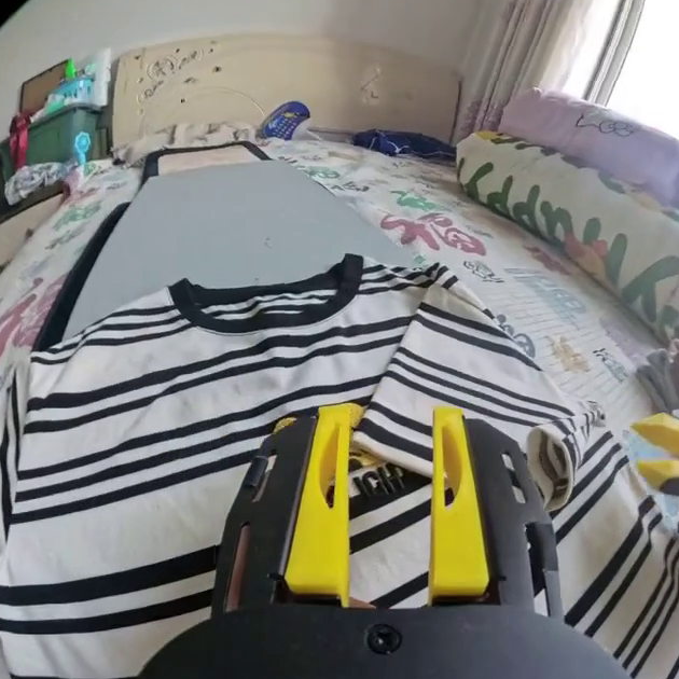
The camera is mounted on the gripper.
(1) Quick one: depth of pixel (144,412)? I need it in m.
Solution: 0.284 metres
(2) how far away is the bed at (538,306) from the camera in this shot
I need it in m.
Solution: 0.560 metres
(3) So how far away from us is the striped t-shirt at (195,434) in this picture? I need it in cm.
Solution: 27.1 centimetres
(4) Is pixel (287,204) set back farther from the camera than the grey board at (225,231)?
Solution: yes
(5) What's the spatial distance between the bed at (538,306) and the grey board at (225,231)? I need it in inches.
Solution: 26.8 inches
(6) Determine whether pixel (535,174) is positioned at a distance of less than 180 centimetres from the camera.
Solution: yes
